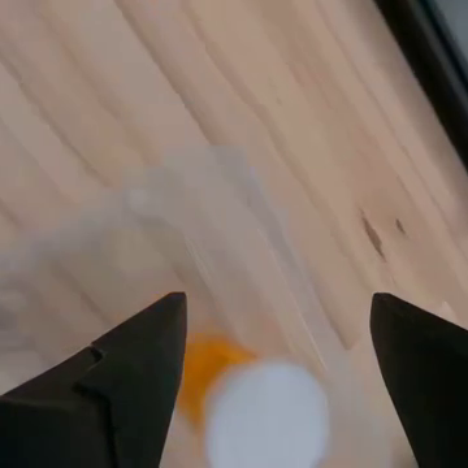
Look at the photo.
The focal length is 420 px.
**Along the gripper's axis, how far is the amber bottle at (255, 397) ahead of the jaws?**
2.0 cm.

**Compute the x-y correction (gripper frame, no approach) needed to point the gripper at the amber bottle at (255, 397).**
0.7 cm left, then 4.6 cm down.

